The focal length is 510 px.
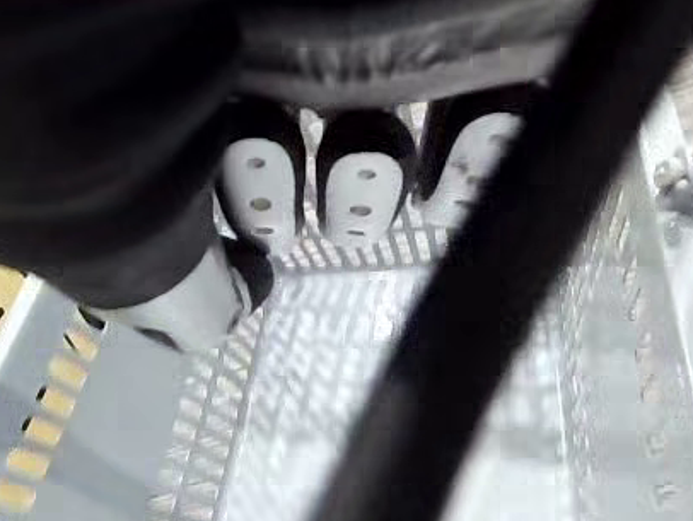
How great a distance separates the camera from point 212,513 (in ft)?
1.043

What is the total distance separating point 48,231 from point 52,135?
1.7 cm

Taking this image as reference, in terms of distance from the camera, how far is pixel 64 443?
218mm

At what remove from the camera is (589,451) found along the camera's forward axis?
0.277 metres

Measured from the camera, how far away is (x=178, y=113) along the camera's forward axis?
6.1 centimetres

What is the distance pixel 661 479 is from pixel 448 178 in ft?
0.431

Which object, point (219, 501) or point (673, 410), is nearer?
point (673, 410)

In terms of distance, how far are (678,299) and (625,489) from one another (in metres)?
0.095

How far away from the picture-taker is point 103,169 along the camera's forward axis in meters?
0.059

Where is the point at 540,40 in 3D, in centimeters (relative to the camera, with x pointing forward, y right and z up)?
(6.7, 2.3, 2.7)

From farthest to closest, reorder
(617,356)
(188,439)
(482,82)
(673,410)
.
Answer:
(188,439) → (617,356) → (673,410) → (482,82)

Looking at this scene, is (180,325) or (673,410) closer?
(180,325)

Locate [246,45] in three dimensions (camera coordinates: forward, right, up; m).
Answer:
(0.066, -0.013, 0.028)

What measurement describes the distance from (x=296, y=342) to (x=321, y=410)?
5.1 cm

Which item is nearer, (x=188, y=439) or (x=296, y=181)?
(x=296, y=181)

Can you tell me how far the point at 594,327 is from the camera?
250 mm

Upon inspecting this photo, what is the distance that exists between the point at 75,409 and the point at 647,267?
0.772 feet

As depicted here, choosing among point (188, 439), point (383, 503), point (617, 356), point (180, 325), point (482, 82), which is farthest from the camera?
point (188, 439)

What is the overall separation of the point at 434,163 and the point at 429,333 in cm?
5.1

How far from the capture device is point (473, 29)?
6.6 centimetres

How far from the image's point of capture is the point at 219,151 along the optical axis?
2.98 inches

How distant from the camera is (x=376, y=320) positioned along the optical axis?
41.2cm

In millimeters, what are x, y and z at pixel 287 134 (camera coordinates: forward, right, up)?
(86, -10, 21)
